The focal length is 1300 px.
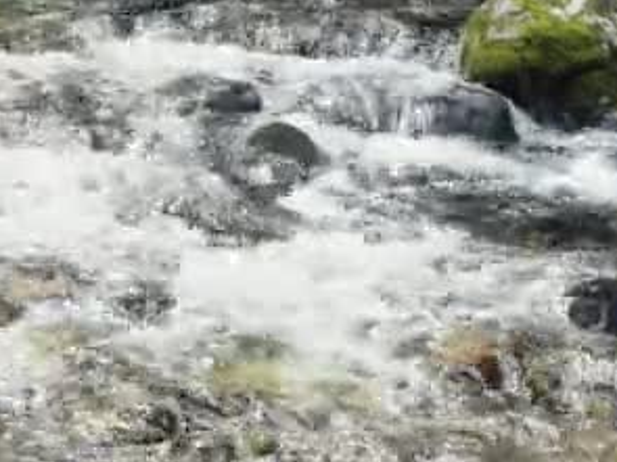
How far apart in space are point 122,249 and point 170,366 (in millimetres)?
1595

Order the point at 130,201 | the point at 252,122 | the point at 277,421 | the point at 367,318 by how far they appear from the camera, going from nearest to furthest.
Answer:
the point at 277,421 → the point at 367,318 → the point at 130,201 → the point at 252,122

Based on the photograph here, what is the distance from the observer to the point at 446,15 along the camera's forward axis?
12.8m

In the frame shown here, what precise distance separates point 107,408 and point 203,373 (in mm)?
529

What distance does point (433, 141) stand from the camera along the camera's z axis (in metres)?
9.54

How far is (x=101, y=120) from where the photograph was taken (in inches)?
378

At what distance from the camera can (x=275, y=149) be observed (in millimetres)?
8887

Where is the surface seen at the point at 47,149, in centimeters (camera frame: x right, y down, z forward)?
(-179, -56, 889)

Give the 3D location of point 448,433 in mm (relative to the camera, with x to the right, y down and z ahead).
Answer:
(570, 824, 5290)

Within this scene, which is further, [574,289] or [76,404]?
[574,289]

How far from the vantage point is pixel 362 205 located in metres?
8.20

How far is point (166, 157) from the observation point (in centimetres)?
891

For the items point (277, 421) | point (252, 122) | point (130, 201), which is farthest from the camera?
point (252, 122)

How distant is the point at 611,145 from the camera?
955cm

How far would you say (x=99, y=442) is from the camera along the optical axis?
5120 millimetres

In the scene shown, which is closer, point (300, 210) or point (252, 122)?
point (300, 210)

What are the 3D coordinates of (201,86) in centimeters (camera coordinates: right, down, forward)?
(-86, -116, 1045)

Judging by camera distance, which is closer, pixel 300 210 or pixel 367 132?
pixel 300 210

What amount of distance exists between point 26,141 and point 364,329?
12.2 ft

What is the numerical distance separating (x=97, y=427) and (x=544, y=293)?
265 centimetres

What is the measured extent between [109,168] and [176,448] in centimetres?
379

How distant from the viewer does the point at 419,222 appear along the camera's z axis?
7919mm

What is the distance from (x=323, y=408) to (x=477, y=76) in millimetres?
5387
